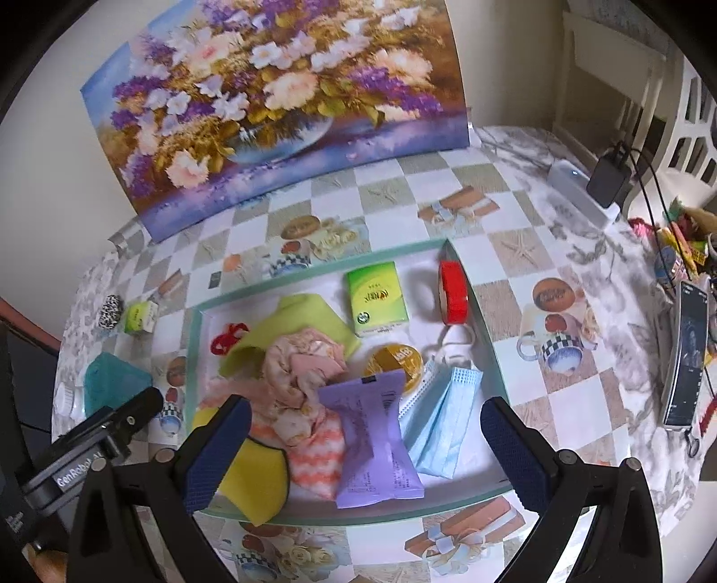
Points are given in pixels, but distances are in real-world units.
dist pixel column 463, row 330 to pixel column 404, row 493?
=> 14.9 centimeters
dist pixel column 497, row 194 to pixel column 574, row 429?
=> 29.0 centimeters
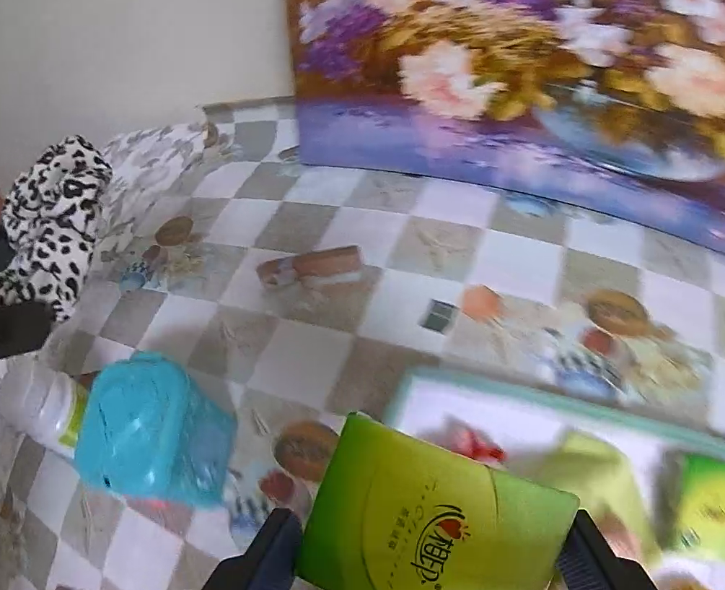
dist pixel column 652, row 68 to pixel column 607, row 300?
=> 19.5 centimeters
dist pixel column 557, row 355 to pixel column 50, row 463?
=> 45.4 centimeters
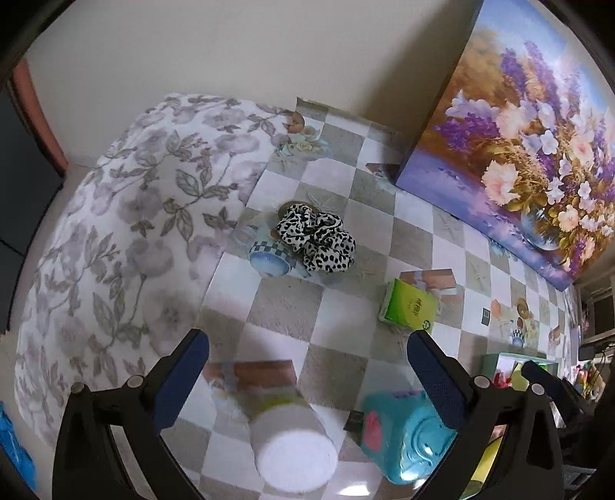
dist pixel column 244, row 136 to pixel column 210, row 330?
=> 27.6 centimeters
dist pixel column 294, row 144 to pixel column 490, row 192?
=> 31.4 centimeters
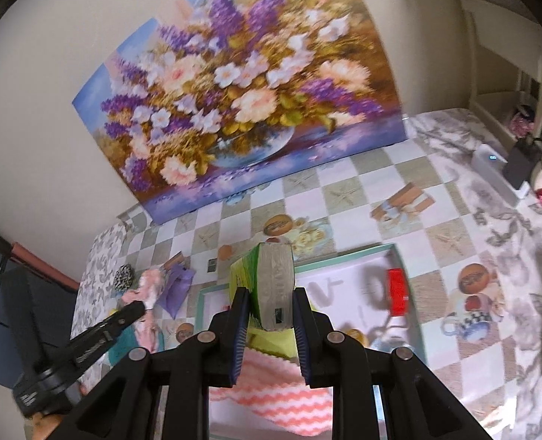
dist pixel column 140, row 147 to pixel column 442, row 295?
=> 57.1 centimeters
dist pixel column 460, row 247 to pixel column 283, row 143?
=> 33.0 centimeters
